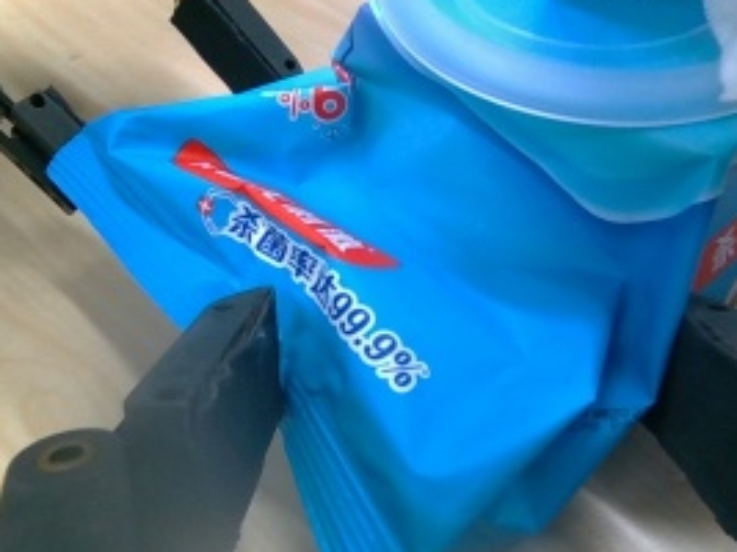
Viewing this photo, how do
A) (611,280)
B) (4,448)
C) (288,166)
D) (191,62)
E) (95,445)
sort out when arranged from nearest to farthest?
(95,445) < (611,280) < (288,166) < (4,448) < (191,62)

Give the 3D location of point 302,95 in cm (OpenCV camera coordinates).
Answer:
(-1.1, -3.2, 10.7)

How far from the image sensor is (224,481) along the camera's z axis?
0.237ft

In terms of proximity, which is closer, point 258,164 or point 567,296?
point 567,296

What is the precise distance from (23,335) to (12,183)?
2.24 inches

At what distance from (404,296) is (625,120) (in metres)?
0.038

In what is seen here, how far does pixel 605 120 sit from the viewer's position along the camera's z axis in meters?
0.076

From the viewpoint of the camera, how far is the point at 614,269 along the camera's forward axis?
84 mm

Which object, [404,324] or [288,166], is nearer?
[404,324]

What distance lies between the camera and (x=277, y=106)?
107 mm

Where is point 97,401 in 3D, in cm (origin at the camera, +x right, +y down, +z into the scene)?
(-6.3, 2.9, 14.4)

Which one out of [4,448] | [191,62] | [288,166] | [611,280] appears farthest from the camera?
[191,62]

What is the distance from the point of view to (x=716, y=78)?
0.073 meters

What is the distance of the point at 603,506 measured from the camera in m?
0.120

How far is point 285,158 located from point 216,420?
0.179 ft

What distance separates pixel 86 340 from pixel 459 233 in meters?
0.107

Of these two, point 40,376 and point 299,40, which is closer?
point 40,376

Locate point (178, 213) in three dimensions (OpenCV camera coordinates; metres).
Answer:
(-0.031, -0.010, 0.101)

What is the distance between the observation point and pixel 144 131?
10.8 cm

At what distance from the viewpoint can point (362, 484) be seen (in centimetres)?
8.2

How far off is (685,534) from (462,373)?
0.240 feet

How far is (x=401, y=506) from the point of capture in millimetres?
78
